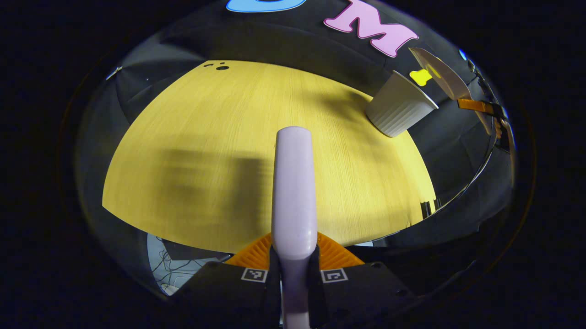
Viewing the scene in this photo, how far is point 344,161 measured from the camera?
0.309 m

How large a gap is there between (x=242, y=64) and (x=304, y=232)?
699 millimetres

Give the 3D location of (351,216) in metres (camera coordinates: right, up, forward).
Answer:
(0.111, -0.106, 0.245)

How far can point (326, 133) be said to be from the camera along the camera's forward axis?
0.341m

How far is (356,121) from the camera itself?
0.419 meters

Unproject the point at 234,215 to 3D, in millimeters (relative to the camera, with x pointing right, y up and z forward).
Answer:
(-85, -81, 190)

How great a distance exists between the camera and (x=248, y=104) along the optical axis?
0.319 m

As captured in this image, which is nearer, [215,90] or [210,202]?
[210,202]

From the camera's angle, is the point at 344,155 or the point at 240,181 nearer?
the point at 240,181

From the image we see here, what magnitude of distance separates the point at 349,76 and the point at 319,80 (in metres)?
0.164

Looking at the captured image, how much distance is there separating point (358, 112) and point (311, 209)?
1.619 feet

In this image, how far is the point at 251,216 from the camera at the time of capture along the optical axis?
197 millimetres

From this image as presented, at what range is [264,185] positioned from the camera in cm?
23.0

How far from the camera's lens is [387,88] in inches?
13.18

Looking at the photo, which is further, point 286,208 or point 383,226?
point 383,226

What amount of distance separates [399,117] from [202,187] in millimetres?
549

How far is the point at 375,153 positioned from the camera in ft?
1.197

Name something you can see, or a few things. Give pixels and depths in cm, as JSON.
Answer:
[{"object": "broom", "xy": [294, 192], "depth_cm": 11.7}]
